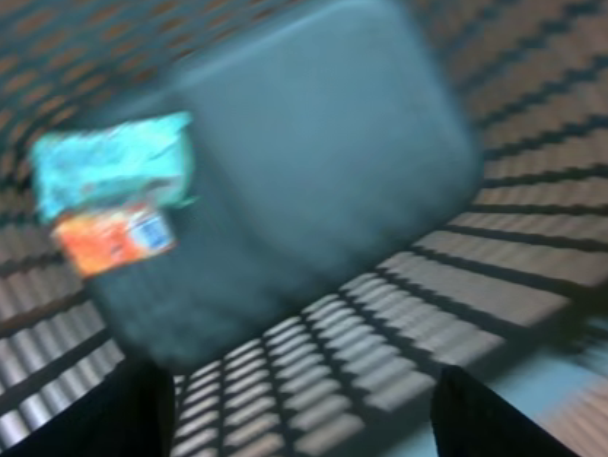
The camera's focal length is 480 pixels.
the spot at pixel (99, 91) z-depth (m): 0.361
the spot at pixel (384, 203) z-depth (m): 0.421
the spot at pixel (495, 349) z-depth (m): 0.204
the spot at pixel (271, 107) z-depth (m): 0.409
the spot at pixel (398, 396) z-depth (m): 0.208
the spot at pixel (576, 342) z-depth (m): 0.182
